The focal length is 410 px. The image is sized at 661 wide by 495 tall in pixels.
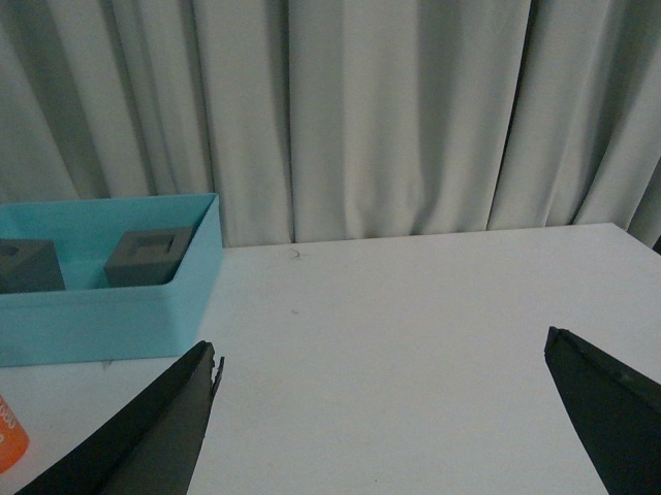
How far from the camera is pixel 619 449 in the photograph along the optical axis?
7.9cm

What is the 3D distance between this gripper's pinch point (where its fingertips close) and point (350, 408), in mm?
326

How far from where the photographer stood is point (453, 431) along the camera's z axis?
0.37 meters

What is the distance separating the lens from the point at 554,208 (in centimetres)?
68.8

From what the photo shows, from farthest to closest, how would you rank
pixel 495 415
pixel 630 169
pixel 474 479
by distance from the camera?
pixel 630 169
pixel 495 415
pixel 474 479

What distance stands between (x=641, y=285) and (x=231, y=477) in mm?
569

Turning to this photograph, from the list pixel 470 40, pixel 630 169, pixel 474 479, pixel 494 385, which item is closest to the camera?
pixel 474 479

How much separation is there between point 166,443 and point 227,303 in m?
0.48

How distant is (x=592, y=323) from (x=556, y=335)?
47.9cm

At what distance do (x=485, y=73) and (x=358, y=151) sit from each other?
0.20m

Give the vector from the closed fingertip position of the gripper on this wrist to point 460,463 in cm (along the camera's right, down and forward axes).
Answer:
(10.2, 15.8, 24.8)

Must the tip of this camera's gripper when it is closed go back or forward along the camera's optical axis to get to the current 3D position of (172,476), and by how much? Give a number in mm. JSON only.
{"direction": "back", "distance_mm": 21}

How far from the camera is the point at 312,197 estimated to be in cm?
63.0

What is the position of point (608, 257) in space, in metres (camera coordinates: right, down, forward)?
(0.419, 0.007, 0.614)

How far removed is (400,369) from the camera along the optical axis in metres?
0.44

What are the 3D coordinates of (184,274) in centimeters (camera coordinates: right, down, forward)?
(-15.7, 2.4, 44.0)

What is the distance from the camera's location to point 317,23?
49.1 cm

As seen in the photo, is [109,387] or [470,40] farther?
[470,40]

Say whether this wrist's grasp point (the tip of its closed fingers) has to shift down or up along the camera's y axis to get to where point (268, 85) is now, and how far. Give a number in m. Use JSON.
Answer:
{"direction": "up", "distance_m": 0.245}

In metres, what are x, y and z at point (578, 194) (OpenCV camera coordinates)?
(0.414, -0.097, 0.681)

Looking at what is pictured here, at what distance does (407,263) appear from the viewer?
61.6cm

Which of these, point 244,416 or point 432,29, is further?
point 432,29

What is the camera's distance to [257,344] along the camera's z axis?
1.570 feet

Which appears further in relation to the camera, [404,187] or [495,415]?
[404,187]

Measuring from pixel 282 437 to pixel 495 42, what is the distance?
52.5cm

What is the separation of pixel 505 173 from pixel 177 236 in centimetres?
49.0

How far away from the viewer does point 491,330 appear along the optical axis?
48.9cm
